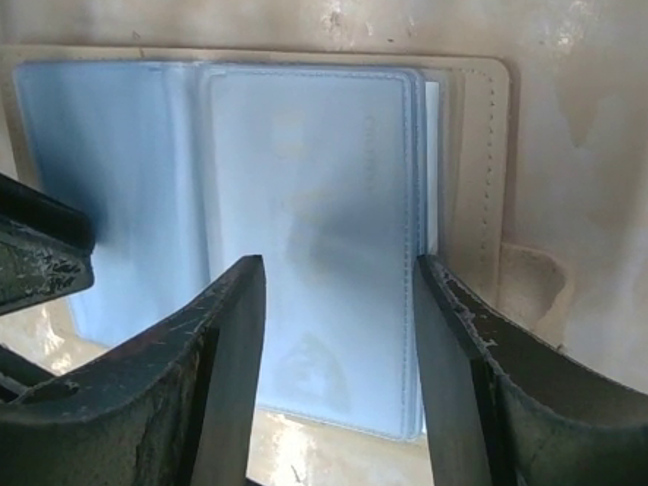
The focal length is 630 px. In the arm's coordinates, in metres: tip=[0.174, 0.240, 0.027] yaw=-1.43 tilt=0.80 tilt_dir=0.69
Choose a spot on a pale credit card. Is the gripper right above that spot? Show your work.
Pale credit card: at (321, 179)
Spot straight below the gripper: (360, 255)
Offset right in the picture ≈ -0.011 m
Offset up in the picture ≈ 0.019 m
Picture right, in the arm's axes = (cos(yaw), sin(yaw)) = (cos(-1.43), sin(-1.43)) = (0.140, -0.990)
Picture up, in the arm's axes = (-sin(yaw), cos(yaw)) = (0.990, 0.140)
Move = offset right × picture right + offset up × picture up = -0.011 × (0.140, -0.990) + 0.019 × (0.990, 0.140) = (0.017, 0.014) m
New position = tip + move = (0.174, 0.240) + (0.017, 0.014) = (0.191, 0.254) m
Distance to move = √(0.017² + 0.014²) = 0.022 m
Lined up (within 0.02 m)? 0.022 ≥ 0.02, so no
